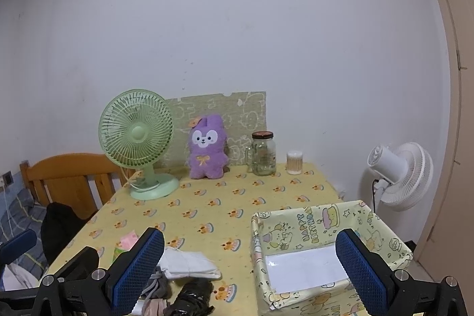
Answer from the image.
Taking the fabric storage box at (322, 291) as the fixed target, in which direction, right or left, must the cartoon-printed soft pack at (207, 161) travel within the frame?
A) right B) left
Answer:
A)
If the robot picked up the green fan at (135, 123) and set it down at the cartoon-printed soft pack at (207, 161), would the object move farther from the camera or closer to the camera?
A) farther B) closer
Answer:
A)
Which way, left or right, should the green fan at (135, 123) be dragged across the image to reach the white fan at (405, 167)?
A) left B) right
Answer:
B)
